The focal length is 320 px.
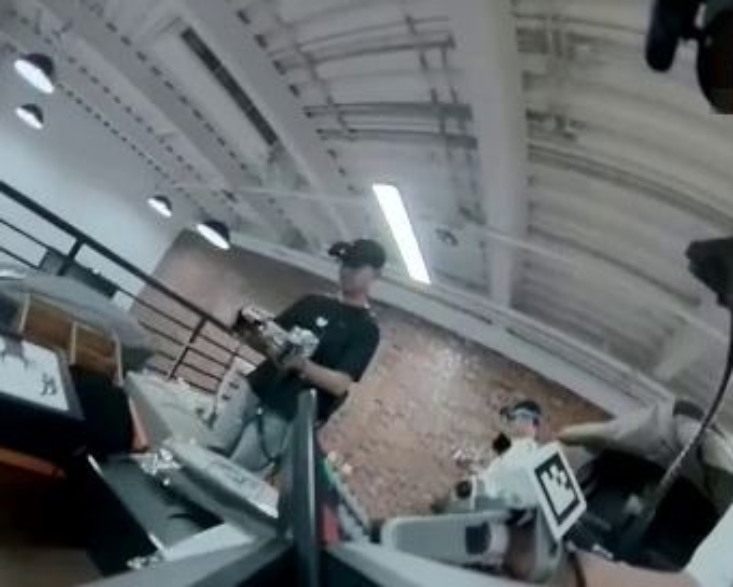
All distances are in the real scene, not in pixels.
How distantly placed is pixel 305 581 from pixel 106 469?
285 millimetres

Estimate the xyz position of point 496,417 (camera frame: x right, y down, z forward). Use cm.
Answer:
(138.1, 119.8, 316.1)

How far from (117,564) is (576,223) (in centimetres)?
295.9

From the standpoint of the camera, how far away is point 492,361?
3.508 m

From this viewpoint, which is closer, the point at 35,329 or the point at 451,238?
the point at 35,329

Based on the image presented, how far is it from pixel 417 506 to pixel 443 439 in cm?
74.7

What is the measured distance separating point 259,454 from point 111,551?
3.124 feet

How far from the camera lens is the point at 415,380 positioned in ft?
11.968

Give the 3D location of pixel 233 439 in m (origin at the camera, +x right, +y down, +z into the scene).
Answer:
(-0.489, 0.534, 1.055)

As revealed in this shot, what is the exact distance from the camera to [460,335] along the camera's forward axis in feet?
12.393

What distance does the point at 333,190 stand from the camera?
3.564 meters

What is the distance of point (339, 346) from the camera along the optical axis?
116.9 centimetres

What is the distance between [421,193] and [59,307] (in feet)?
10.232

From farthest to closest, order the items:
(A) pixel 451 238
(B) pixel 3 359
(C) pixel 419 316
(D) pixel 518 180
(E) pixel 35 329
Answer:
1. (C) pixel 419 316
2. (A) pixel 451 238
3. (D) pixel 518 180
4. (E) pixel 35 329
5. (B) pixel 3 359

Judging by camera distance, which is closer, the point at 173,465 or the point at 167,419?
the point at 173,465

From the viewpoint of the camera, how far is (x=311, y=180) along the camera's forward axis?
11.124 feet

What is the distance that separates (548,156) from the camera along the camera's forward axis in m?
2.109

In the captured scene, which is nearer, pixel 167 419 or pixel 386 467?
pixel 167 419

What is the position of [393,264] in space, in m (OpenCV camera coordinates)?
(0.340, -0.370, 4.276)

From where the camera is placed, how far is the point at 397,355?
12.789 feet

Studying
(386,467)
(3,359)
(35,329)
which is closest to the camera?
(3,359)

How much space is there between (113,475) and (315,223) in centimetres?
445.5

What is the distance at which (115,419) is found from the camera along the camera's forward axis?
28.6cm
